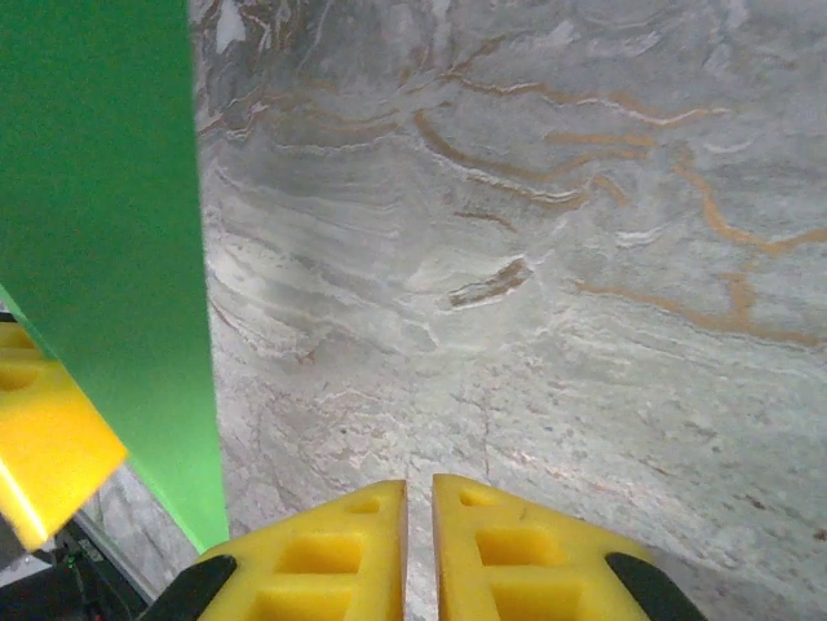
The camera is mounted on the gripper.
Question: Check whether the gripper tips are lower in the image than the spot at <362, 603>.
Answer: No.

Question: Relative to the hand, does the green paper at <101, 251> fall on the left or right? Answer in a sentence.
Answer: In the photo, the green paper at <101, 251> is found to the left of the gripper.

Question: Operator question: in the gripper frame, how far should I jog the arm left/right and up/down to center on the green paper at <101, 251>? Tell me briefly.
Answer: Move the gripper 6.1 cm left and 4.1 cm up.

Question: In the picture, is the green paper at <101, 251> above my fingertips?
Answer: Yes.

